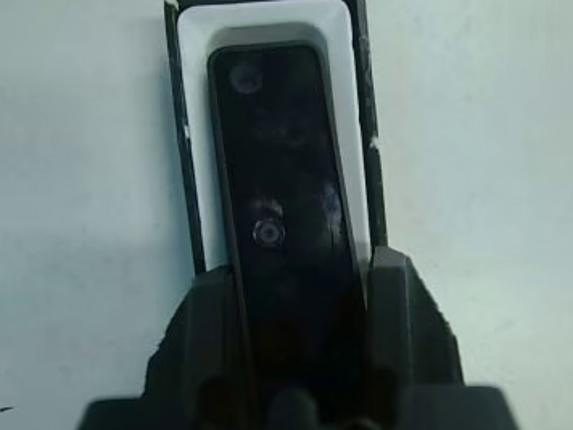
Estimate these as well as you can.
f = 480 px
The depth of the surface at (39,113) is 140 millimeters.
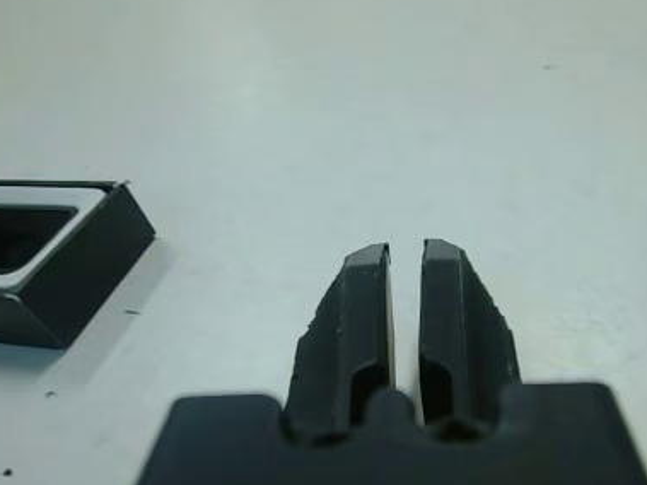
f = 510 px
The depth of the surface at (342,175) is 184 millimeters.
